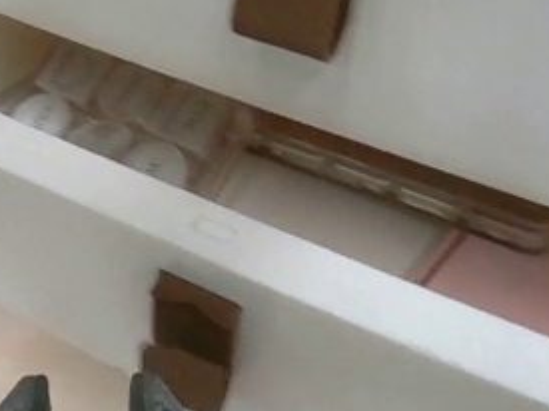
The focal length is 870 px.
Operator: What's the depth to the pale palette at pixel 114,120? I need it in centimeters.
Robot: 26 cm.
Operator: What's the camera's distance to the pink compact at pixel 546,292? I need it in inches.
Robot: 10 in.
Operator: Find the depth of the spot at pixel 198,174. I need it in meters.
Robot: 0.25 m.
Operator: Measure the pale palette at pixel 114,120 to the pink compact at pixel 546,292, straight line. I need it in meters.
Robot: 0.13 m.
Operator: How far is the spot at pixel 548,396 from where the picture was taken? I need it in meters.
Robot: 0.17 m.
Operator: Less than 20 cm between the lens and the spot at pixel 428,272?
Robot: No.
